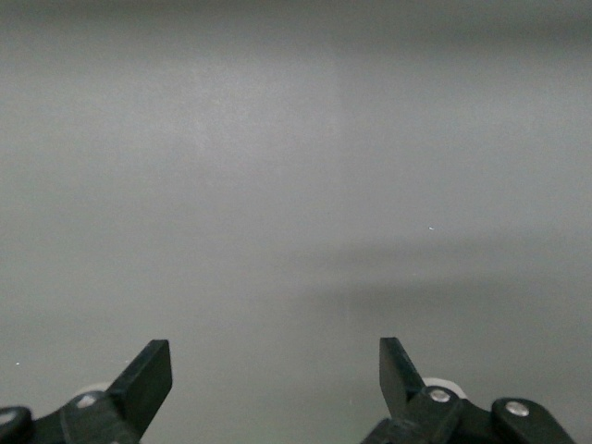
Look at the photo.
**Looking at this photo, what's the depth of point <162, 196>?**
~22.0 inches

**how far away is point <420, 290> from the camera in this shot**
~22.9 inches

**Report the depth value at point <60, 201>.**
~22.1 inches

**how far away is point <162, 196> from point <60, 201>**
~6.4 inches

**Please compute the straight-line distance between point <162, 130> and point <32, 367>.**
~18.2 inches

